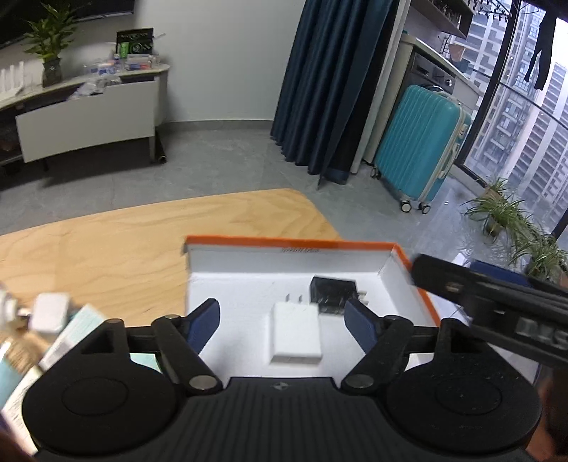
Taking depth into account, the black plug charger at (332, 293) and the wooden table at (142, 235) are 8 inches apart.
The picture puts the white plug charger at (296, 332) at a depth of 8 inches.
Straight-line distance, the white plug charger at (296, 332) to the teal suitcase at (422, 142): 44 inches.
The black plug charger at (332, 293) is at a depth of 9 inches.
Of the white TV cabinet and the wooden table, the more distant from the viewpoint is the white TV cabinet.
